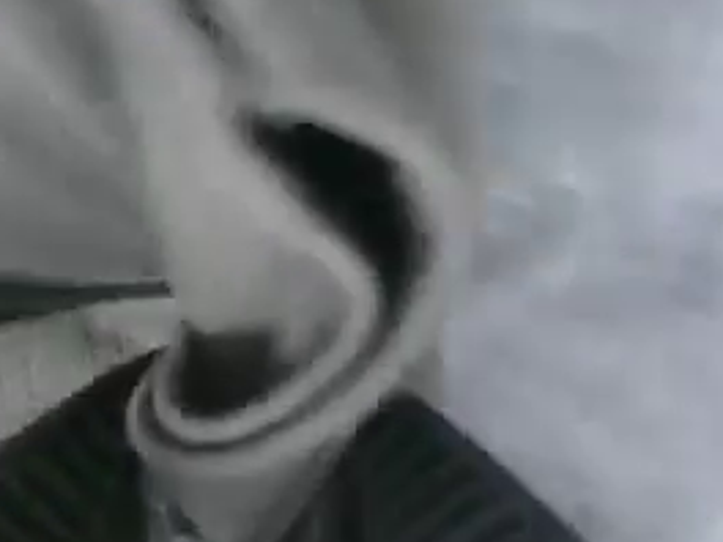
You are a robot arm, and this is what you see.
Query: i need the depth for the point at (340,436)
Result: 4.7in, roughly.
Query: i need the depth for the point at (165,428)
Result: 4.6in, roughly.
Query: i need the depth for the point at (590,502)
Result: 5.9in, roughly.
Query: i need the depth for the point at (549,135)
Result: 5.0in, roughly.
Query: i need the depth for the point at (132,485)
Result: 4.4in, roughly.
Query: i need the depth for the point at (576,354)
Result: 5.5in, roughly.
